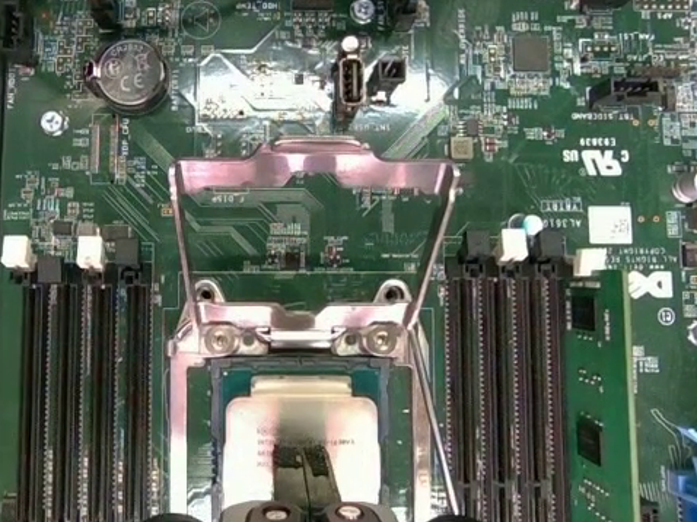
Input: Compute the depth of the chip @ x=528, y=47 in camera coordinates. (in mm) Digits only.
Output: 177
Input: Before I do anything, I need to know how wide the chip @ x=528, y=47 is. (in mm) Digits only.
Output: 12
